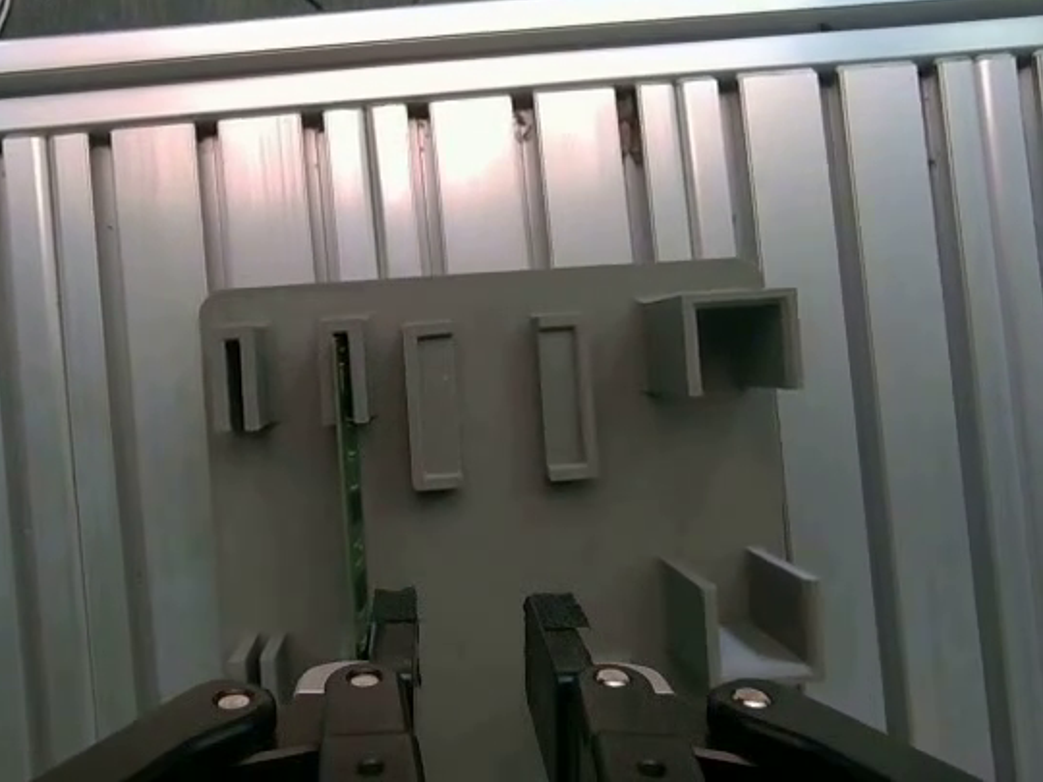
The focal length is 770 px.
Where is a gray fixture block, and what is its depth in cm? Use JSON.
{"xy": [717, 338], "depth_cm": 27.9}
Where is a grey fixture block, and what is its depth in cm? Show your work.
Pixel: (771, 636)
Edges: (666, 623), (820, 611)
Span in pixels = √((820 - 666)² + (623 - 611)²) = 154 px
True span ≈ 5.1 cm
Depth = focal length × true span / span in pixels = 770 × 5.1 / 154 = 25.5 cm
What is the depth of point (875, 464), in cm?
28.9
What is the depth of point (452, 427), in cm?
26.7
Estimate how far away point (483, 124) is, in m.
0.288
